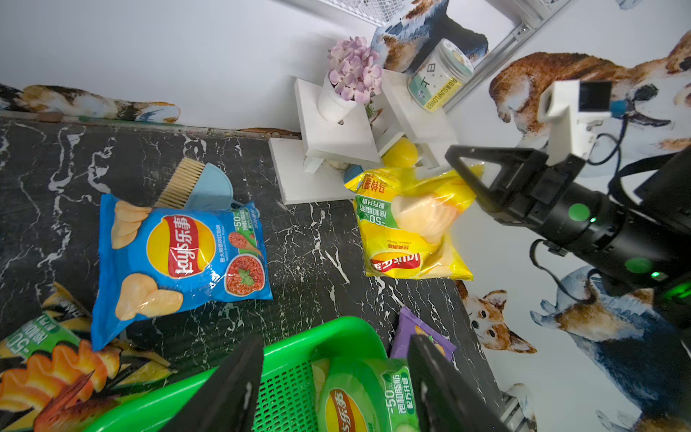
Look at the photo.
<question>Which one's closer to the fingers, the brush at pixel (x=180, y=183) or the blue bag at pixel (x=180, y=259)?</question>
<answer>the blue bag</answer>
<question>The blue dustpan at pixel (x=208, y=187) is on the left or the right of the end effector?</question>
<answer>left</answer>
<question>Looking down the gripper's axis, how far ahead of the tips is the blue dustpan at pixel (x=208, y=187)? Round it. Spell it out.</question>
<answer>thirty-five centimetres</answer>
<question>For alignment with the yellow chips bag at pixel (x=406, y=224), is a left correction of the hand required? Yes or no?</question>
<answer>no</answer>
